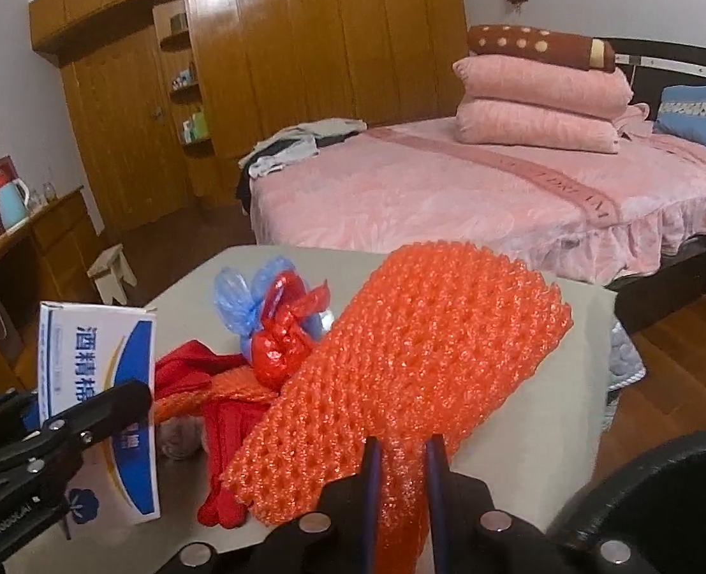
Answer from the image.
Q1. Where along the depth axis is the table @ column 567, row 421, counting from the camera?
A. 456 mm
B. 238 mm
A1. B

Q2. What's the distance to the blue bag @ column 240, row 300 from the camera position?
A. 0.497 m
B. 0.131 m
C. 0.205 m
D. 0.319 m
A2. D

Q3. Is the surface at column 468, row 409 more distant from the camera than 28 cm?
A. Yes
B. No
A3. B

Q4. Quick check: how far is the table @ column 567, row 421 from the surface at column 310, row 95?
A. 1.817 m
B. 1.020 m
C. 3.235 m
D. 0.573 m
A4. C

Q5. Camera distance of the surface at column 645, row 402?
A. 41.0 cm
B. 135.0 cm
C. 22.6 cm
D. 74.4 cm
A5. D

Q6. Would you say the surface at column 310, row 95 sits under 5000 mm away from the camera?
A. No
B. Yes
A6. B

